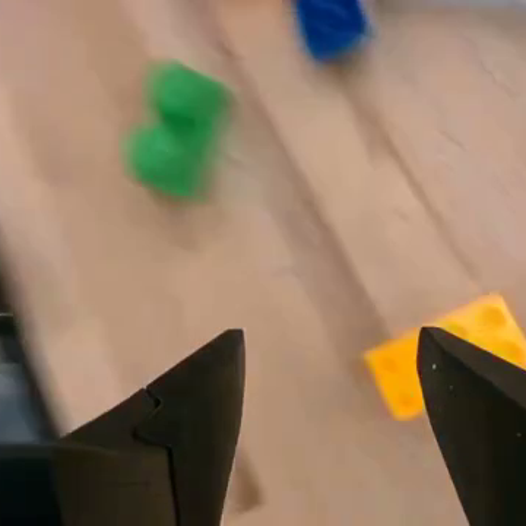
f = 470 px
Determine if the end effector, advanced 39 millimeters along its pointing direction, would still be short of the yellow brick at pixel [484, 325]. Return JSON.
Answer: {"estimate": true}
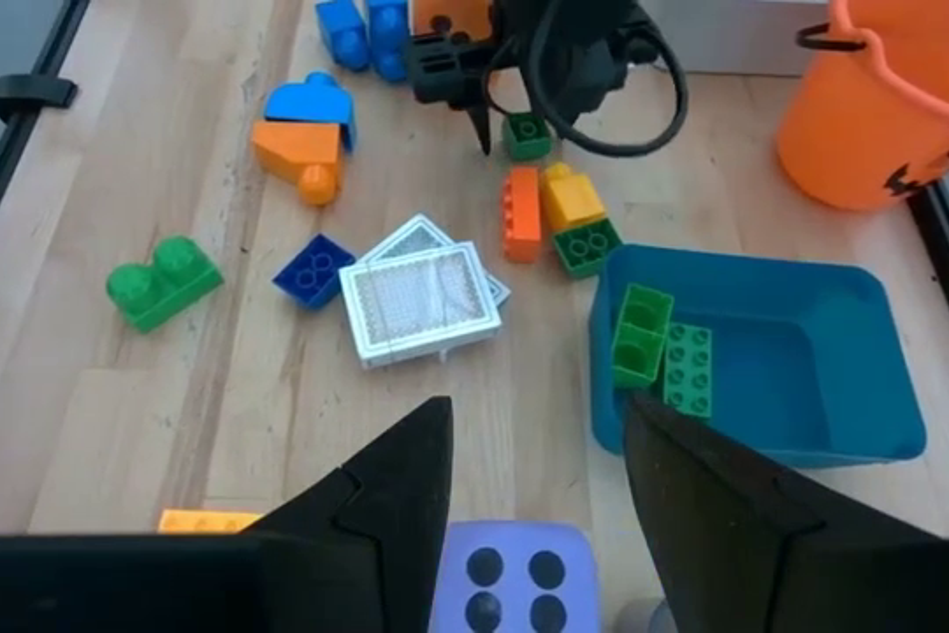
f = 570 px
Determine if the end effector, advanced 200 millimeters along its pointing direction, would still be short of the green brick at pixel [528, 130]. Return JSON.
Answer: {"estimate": true}
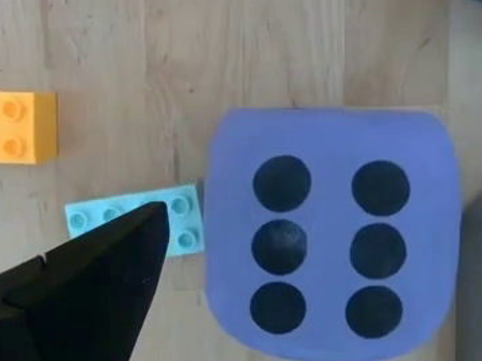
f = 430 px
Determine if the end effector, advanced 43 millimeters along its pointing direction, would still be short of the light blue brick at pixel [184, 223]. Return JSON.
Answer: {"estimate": true}
